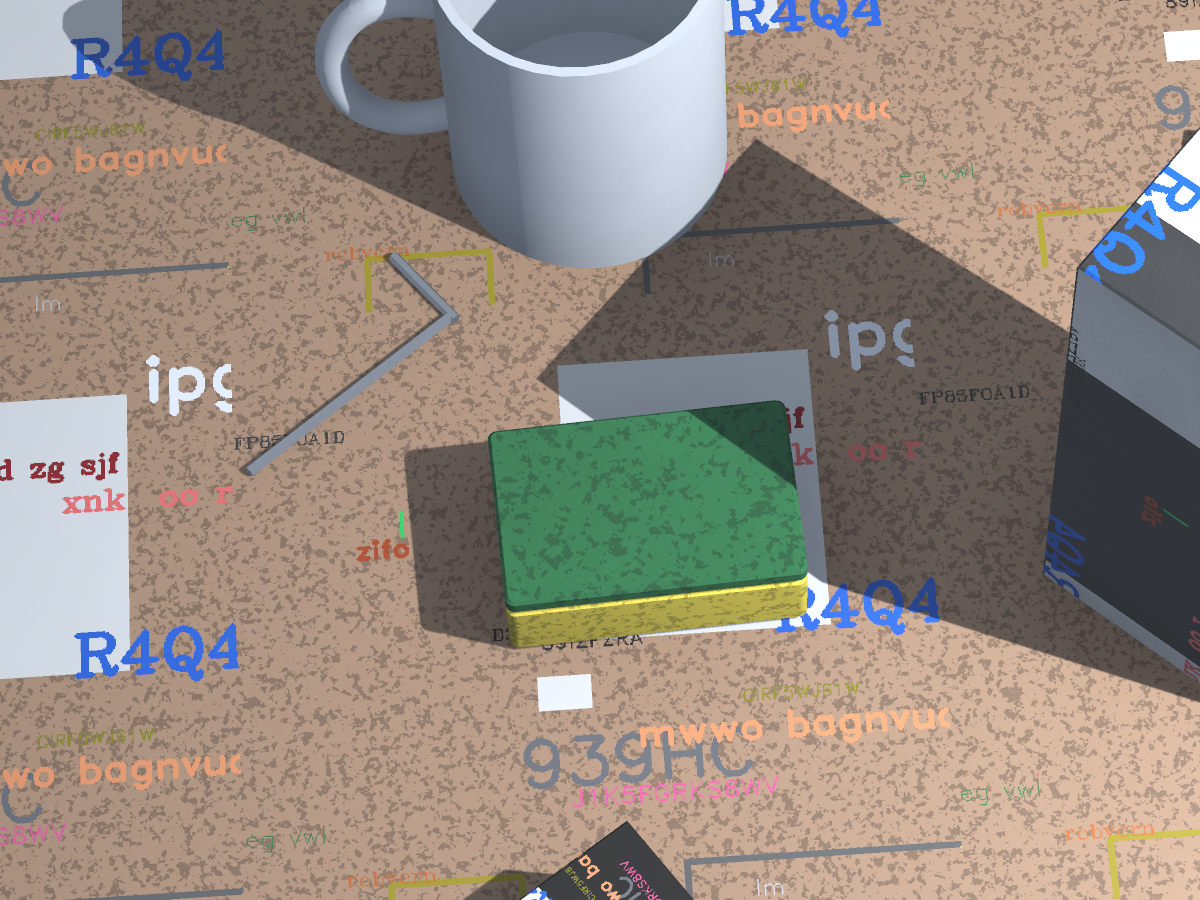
The depth of the hex key at 373,374 is 1.42 m.
In the real scene, the point at 60,623 and the hex key at 373,374 are separated by 0.12 m, point to point.
The point at 574,69 has a depth from the camera of 1.34 m.
The camera sees the mug at 562,128 at a depth of 1.37 m.
By my estimate, the point at 1069,288 is 1.43 m from the camera.
The distance from the camera to the sponge at 648,523 is 1.37 m.
